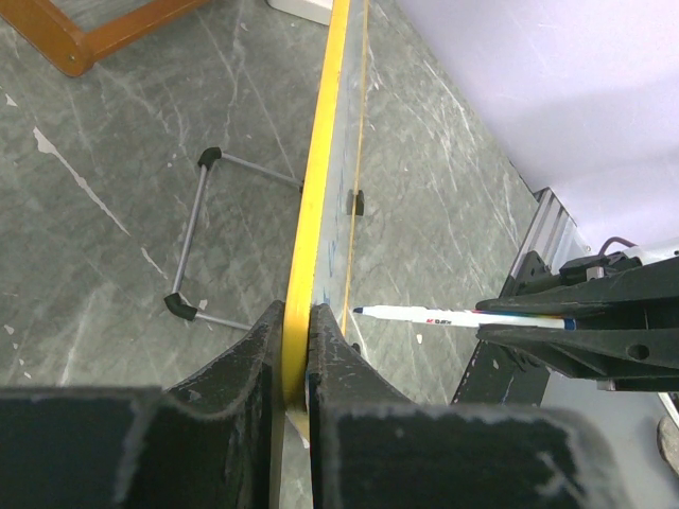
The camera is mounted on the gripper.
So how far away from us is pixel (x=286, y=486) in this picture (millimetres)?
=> That's 62 mm.
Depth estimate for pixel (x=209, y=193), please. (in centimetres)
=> It's about 38.9 cm away.
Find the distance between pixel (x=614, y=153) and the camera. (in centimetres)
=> It's 74.8 cm away.
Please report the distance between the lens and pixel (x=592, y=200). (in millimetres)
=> Estimated at 807 mm.
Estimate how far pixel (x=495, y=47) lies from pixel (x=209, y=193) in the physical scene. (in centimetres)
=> That's roughly 58.2 cm.
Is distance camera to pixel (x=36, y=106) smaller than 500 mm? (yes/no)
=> Yes.
